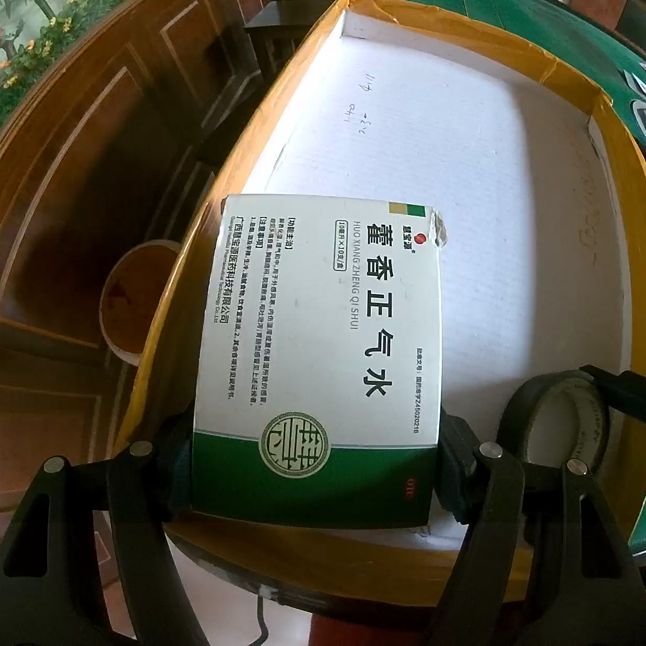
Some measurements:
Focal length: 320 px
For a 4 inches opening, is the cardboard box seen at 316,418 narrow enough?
yes

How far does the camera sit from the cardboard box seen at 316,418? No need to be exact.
Depth: 3 inches.

